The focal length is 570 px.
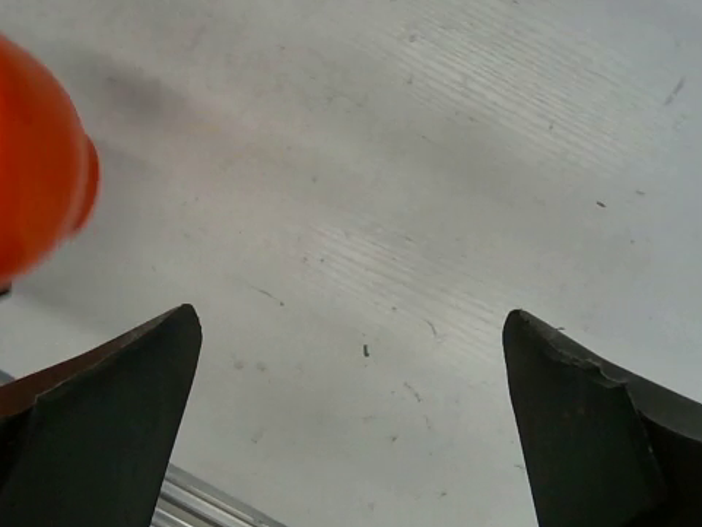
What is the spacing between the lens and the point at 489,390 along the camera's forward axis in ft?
1.166

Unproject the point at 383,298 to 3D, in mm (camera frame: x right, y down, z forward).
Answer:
(20, 22, 355)

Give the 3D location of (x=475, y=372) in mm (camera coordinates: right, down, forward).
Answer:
(78, 68, 355)

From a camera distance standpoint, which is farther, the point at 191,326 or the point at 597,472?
the point at 191,326

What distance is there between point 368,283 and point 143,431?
0.244 metres

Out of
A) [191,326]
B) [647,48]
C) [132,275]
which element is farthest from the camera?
[132,275]

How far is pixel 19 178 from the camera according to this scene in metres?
0.199

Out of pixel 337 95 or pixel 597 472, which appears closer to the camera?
pixel 597 472

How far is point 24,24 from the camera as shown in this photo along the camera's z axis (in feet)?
1.177

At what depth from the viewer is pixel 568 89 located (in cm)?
30.2

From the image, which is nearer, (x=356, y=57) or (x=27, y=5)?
(x=356, y=57)

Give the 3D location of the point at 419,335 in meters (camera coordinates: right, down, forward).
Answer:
(0.043, 0.045, 0.356)

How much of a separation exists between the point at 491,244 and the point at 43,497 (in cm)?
28.3

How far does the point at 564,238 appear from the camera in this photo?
323 mm

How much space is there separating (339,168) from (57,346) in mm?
246

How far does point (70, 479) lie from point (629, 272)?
0.308 meters

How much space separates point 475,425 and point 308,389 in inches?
4.36

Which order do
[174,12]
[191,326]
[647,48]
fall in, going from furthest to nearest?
[174,12] > [647,48] > [191,326]

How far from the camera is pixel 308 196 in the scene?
1.143 ft

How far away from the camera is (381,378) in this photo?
1.210 feet

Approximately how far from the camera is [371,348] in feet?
1.197

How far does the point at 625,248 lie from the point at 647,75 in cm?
9.4

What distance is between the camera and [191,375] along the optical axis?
0.487 ft
